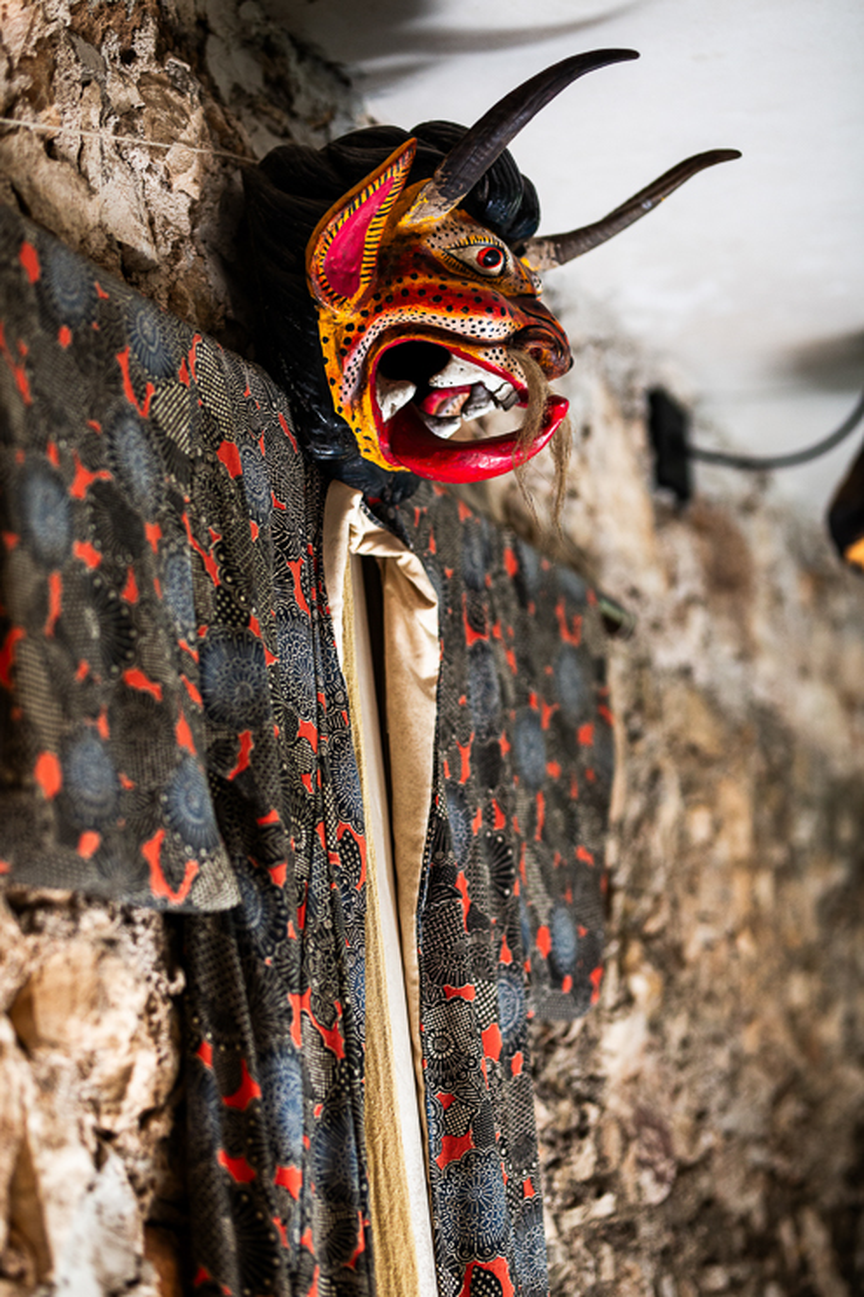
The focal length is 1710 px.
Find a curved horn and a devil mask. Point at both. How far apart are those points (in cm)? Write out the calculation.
Curved horn: at (501, 131), depth ≈ 133.3 cm
Devil mask: at (418, 288), depth ≈ 137.4 cm
Gap in the image plane ≈ 13.1 cm
Depth gap = 137.4 − 133.3 = 4.1 cm
Total distance = √(gap in the image plane² + depth gap²) = √(13.1² + 4.1²) = 13.7 cm
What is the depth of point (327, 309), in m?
1.39
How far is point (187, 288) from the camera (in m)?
1.43
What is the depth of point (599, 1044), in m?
1.88
